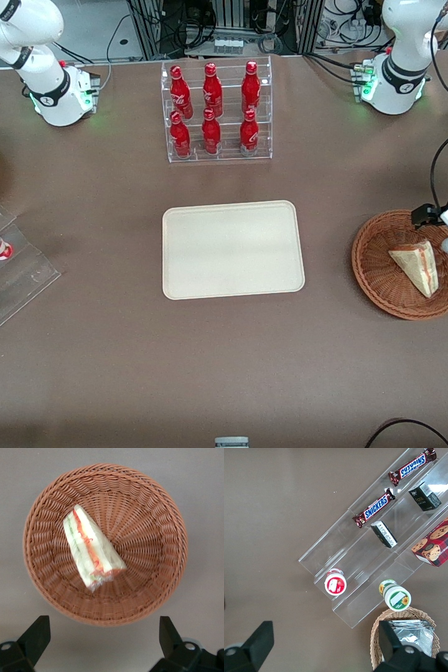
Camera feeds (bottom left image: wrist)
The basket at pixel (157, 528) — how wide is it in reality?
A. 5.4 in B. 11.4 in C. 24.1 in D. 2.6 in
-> B
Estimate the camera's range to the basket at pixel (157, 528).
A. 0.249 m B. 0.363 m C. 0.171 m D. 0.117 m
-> B
